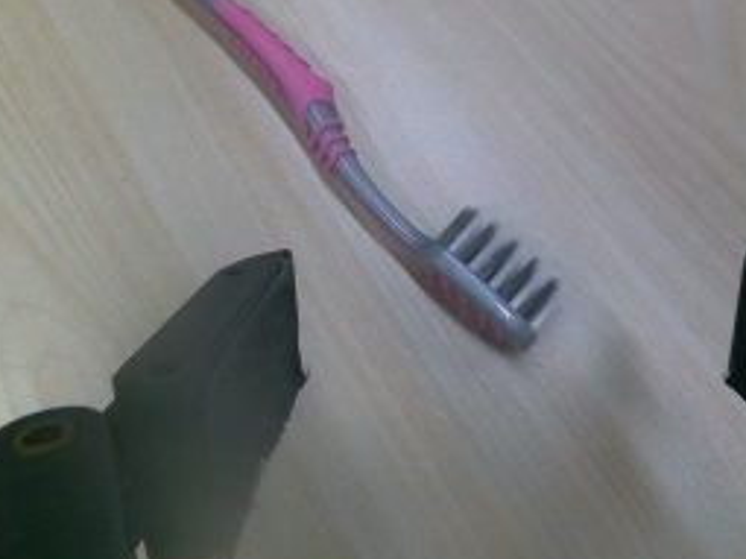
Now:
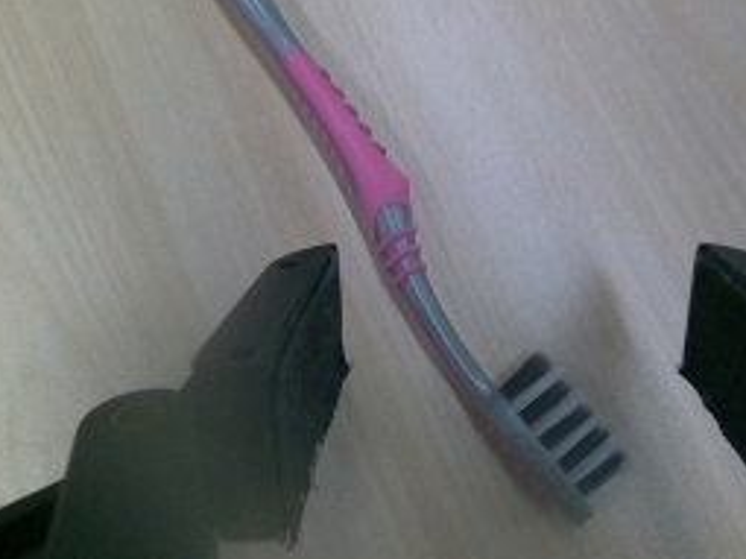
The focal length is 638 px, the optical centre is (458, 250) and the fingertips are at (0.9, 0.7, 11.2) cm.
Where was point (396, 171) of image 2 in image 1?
[318, 77]
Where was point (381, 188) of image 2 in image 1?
[306, 91]
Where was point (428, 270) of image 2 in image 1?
[359, 155]
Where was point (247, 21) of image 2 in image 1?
out of view
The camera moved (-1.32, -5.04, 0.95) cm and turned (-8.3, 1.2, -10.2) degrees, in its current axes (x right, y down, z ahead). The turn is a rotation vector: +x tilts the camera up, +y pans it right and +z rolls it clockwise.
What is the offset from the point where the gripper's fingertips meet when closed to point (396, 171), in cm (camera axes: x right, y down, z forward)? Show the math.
In image 1: (318, 77)
Lens distortion: small
Corrected for the turn = (318, 77) rotated by (8.3, -1.2, 10.2) degrees = (339, -53)
Shift in y = -53 - 171 = -224 px
Pixels from centre = -53 - 250 = -303 px
Depth = (focal length * move down - pixels from centre * move ahead) / shift = (638 * (-5.04) - (-303) * 0.95) / (-224) = (-3215.52 - (-287.85)) / (-224) = -2927.67 / (-224) = 13.1 cm
Right of the camera = (x - centre x) * depth / focal length = (396 - 458) * 13.1 / 638 = -1.3 cm
Down from the camera = (y - centre y) * depth / focal length = (171 - 250) * 13.1 / 638 = -1.6 cm
From the fingertips = (right, down, depth) - fingertips = (-1.3, -1.6, 13.1) - (0.9, 0.7, 11.2) = (-2.2, -2.3, 1.9) cm
Would closing now pinch that exact spot? no
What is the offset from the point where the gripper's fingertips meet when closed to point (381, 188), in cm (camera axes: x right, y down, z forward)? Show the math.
In image 1: (306, 91)
Lens distortion: small
Corrected for the turn = (306, 91) rotated by (8.3, -1.2, 10.2) degrees = (324, -40)
Shift in y = -40 - 188 = -228 px
Pixels from centre = -40 - 250 = -290 px
Depth = (focal length * move down - pixels from centre * move ahead) / shift = (638 * (-5.04) - (-290) * 0.95) / (-228) = (-3215.52 - (-275.5)) / (-228) = -2940.02 / (-228) = 12.9 cm
Right of the camera = (x - centre x) * depth / focal length = (381 - 458) * 12.9 / 638 = -1.6 cm
Down from the camera = (y - centre y) * depth / focal length = (188 - 250) * 12.9 / 638 = -1.3 cm
From the fingertips = (right, down, depth) - fingertips = (-1.6, -1.3, 12.9) - (0.9, 0.7, 11.2) = (-2.5, -2.0, 1.7) cm
Would closing now pinch that exact spot? no
